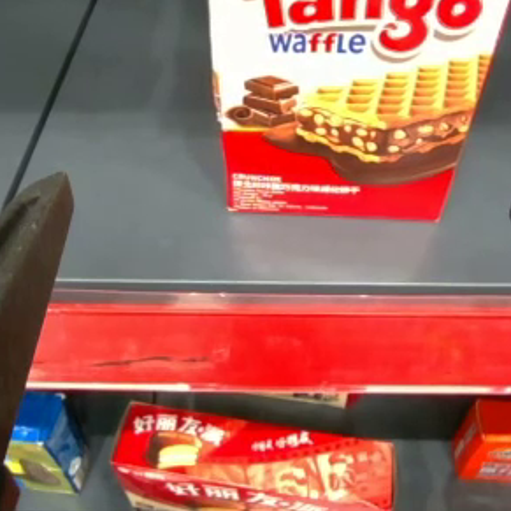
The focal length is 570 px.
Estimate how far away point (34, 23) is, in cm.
37.9
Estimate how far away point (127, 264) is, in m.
0.247
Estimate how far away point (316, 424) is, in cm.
60.2
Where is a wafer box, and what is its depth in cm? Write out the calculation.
Location: (371, 55)
Edges: (213, 58), (492, 58)
Span in the image = 492 - 213 = 279 px
Actual span ≈ 9.7 cm
Distance = focal length × actual span / span in the image = 570 × 9.7 / 279 = 19.8 cm
